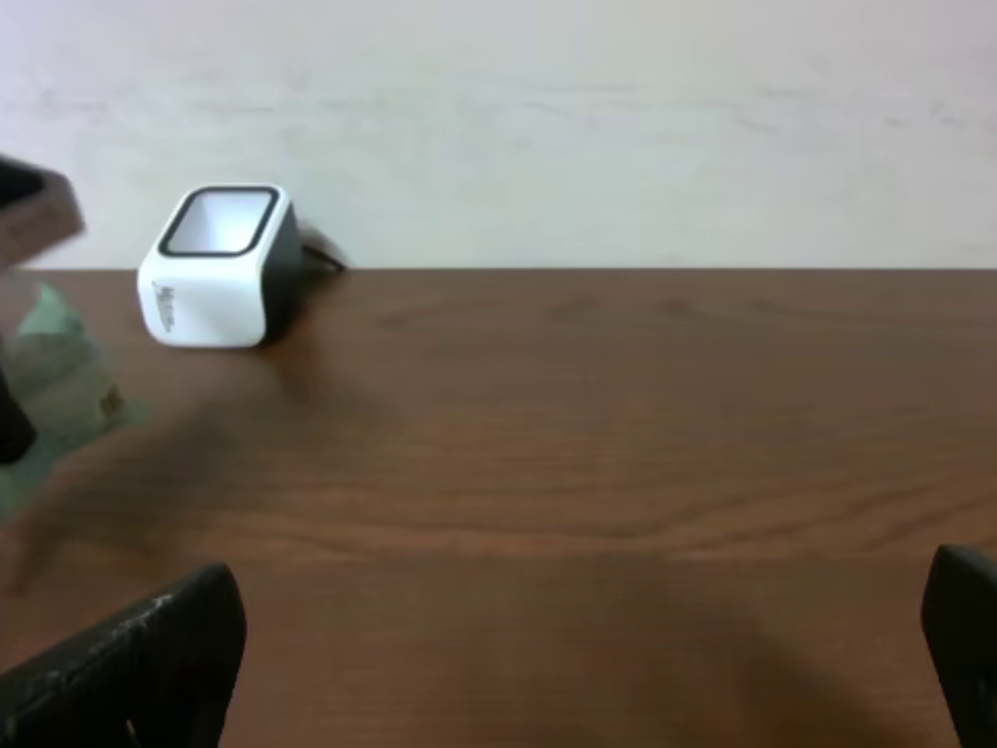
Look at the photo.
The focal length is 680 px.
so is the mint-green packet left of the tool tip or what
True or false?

true

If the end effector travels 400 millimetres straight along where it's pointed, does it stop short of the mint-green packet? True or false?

false

